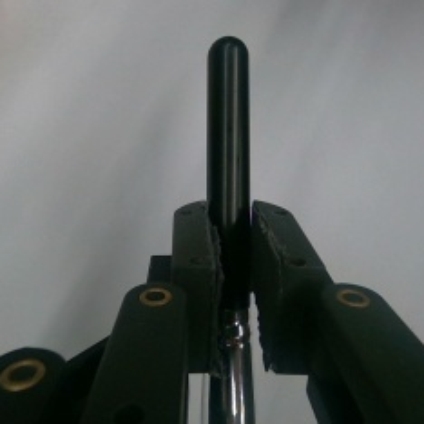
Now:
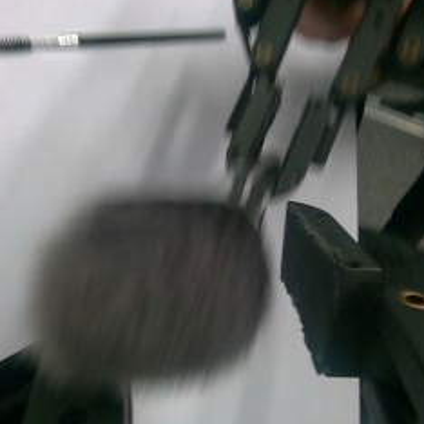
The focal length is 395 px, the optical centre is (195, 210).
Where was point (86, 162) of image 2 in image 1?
hidden
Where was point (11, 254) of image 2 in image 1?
[163, 170]
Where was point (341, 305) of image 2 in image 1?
on the gripper
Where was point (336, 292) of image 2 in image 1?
on the gripper
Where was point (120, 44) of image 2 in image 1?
out of view
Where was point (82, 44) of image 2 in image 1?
out of view
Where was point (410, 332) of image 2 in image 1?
on the gripper
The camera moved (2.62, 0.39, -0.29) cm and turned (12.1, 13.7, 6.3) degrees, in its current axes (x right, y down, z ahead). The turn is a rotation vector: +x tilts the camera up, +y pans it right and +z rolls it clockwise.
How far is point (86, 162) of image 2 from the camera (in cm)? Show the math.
Same point in image 1: hidden, so can't triangulate
Depth ≈ 22.2 cm
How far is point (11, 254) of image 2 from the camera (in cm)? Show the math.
Same point in image 1: (163, 170)
Lens distortion: small
Without the rotation = (163, 170) rotated by (-12.1, -13.7, -6.3) degrees = (64, 263)
Disparity in x = 64 - 11 = 53 px
Pixels from centre = 64 - 195 = -131 px
Depth = (focal length × move right - pixels from centre × move ahead) / disparity = (395 × 2.62 - (-131) × (-0.29)) / 53 = (1034.9 - 37.99) / 53 = 996.91 / 53 = 18.8 cm
